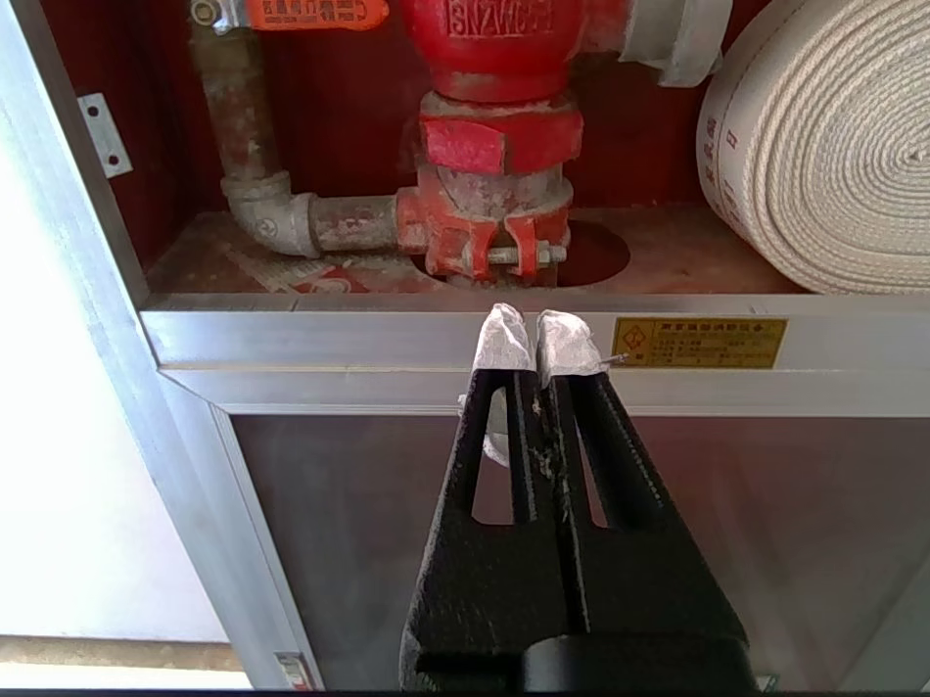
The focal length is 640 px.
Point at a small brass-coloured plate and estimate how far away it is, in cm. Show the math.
Position in the image: (705, 344)
Opposite edges: (613, 343), (780, 343)
Size in the image = 780 - 613 = 167 px
Real size: about 9.3 cm
Depth = focal length * real size / size in the image = 640 * 9.3 / 167 = 35.6 cm
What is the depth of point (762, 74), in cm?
32.2
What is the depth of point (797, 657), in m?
0.559
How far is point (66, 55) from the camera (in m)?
0.295
